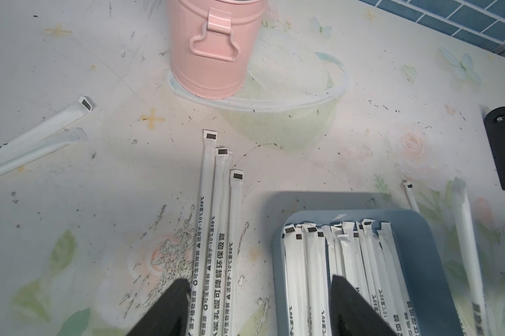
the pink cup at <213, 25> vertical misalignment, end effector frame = up by 101 millimeters
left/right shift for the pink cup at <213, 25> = left by 35 millimeters
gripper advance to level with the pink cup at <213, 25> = 132 millimeters
